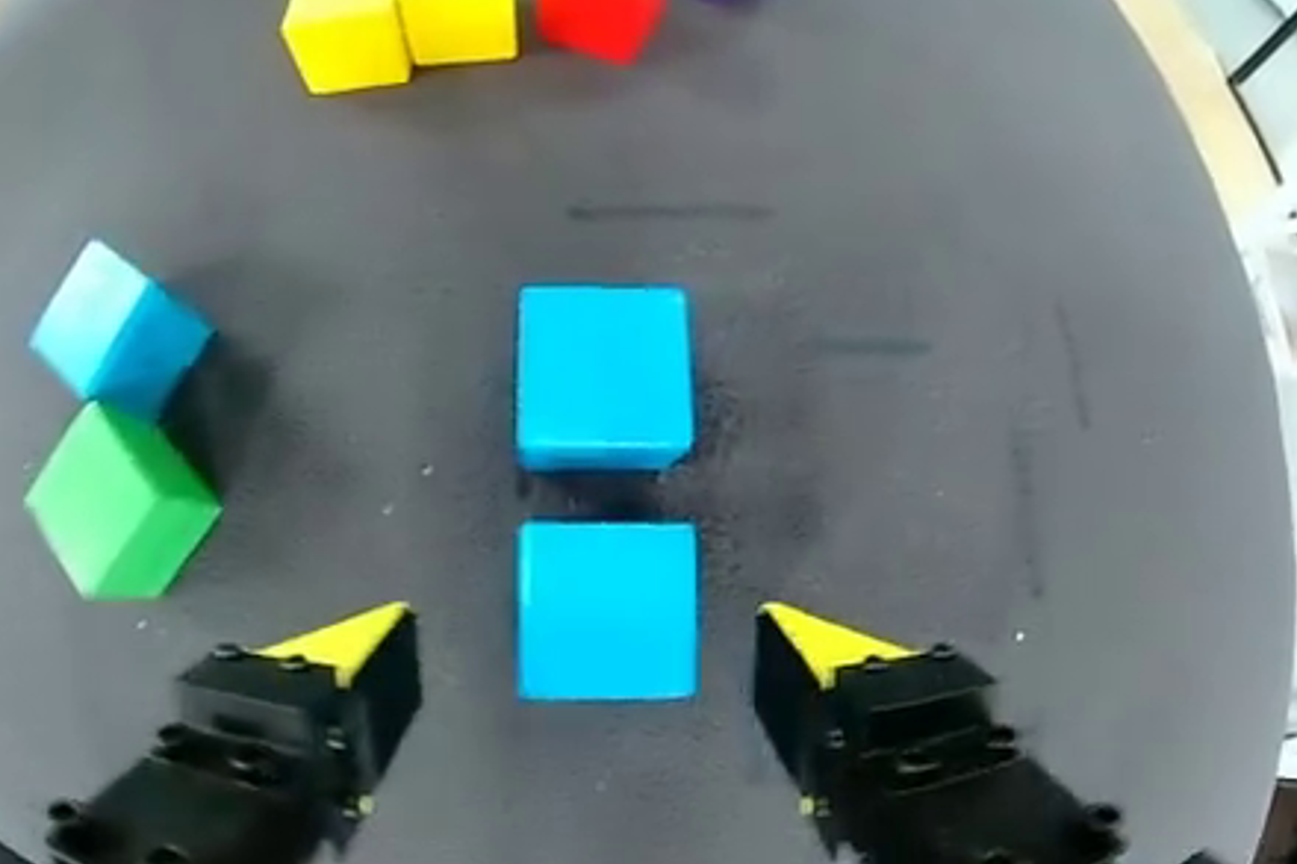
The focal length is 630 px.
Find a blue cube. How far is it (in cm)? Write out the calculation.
Pixel: (605, 611)
Endpoints: (517, 610), (700, 610)
Span in pixels = 700 - 517 = 183 px
Actual span ≈ 3.0 cm
Distance from the camera = focal length × actual span / span in pixels = 630 × 3.0 / 183 = 10.3 cm
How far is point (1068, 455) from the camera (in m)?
0.145
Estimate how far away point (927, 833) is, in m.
0.046
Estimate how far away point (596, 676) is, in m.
0.096
